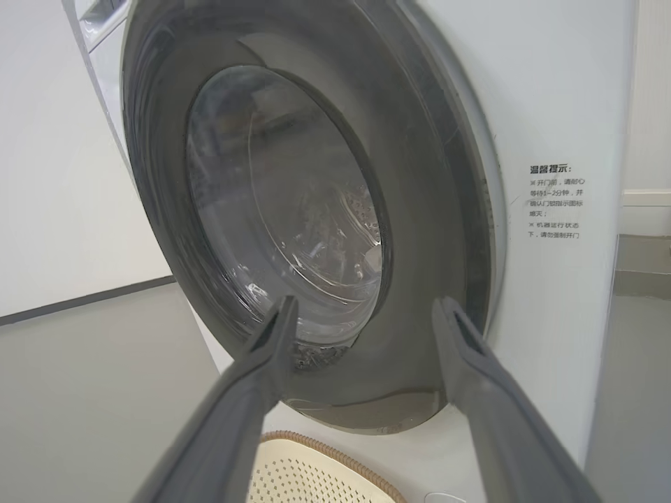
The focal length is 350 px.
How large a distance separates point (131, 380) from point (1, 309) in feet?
3.500

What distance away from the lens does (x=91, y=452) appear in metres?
0.761

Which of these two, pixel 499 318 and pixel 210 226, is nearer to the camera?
pixel 499 318

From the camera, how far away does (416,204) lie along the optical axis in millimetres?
217

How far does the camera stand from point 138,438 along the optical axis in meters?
0.770

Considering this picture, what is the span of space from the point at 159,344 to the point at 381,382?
1.028 m

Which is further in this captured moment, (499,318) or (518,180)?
(499,318)

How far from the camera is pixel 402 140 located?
0.668 ft

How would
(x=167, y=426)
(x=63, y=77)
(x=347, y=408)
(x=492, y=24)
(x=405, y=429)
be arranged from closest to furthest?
(x=492, y=24) → (x=405, y=429) → (x=347, y=408) → (x=167, y=426) → (x=63, y=77)

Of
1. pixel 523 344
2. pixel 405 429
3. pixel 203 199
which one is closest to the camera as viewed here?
pixel 523 344

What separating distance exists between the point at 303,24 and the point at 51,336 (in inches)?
64.97

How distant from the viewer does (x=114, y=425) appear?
827 millimetres

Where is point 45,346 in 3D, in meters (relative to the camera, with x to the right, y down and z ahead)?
(-1.074, 0.351, 1.293)

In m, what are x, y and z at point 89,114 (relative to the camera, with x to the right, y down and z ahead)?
(-0.994, -0.555, 1.407)

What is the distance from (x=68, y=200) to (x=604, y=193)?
1.823 m

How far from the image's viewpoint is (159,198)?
463 millimetres

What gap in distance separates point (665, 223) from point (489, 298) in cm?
94.0

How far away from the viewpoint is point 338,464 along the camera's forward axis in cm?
45.6

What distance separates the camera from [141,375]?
0.995 meters

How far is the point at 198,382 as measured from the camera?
0.899 m

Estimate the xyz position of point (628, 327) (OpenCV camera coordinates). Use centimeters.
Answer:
(65.3, 17.1, 71.7)

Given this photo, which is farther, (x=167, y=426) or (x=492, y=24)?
(x=167, y=426)

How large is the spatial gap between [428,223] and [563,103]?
0.098 metres
